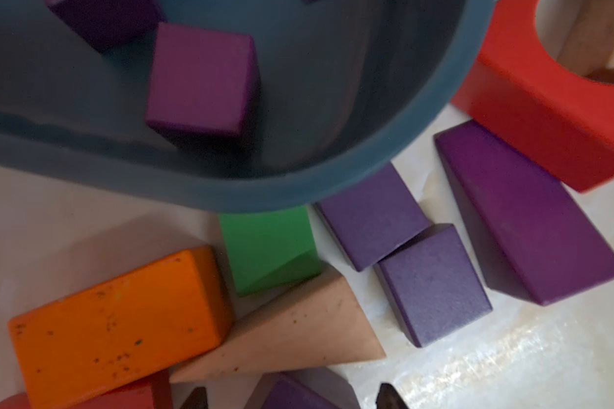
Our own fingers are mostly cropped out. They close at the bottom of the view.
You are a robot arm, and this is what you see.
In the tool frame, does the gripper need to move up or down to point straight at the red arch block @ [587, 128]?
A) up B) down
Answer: A
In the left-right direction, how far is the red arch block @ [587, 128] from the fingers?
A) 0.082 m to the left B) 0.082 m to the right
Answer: B
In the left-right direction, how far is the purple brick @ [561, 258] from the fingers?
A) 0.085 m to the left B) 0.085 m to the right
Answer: B
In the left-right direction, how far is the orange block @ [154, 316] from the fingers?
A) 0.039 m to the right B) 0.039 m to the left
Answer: B
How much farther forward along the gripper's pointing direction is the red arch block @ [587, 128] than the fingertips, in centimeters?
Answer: 2.8 cm
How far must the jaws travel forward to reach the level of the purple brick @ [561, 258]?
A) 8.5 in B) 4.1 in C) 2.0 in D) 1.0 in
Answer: D
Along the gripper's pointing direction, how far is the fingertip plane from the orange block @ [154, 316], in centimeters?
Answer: 1.1 cm
